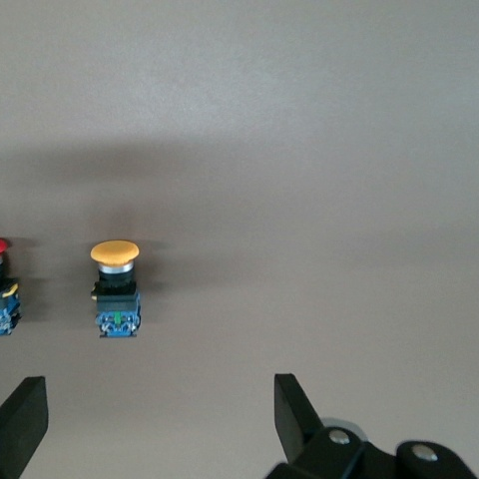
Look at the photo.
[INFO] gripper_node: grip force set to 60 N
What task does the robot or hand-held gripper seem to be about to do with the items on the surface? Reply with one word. Grasping
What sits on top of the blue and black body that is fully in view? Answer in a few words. A yellow-orange mushroom-shaped cap
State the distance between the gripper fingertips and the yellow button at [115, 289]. 167 mm
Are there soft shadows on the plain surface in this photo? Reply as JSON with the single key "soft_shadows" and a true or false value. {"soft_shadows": true}
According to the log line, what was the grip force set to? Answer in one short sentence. The grip force was set to 60 N.
